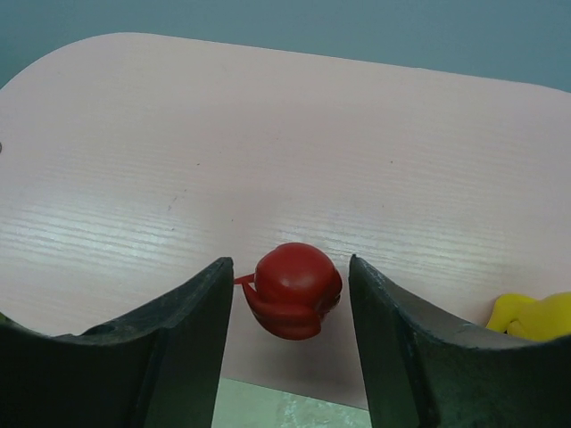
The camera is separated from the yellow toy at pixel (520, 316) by 138 millimeters.
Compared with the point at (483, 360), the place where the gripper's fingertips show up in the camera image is higher.
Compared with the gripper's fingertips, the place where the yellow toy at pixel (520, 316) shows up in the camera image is lower.
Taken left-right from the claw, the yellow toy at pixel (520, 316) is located 92 millimeters to the right.
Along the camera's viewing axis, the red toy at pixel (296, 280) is 129 millimeters out.
